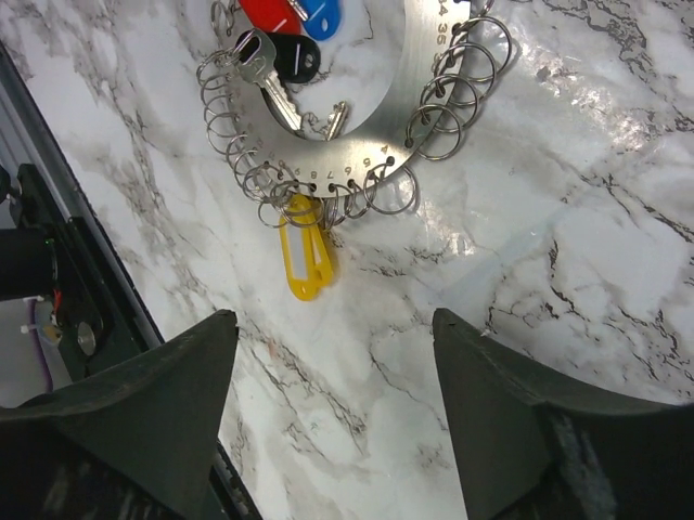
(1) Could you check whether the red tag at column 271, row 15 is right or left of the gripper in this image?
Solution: Left
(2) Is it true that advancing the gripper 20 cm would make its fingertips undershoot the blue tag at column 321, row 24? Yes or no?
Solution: No
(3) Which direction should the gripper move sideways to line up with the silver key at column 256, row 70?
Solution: Left
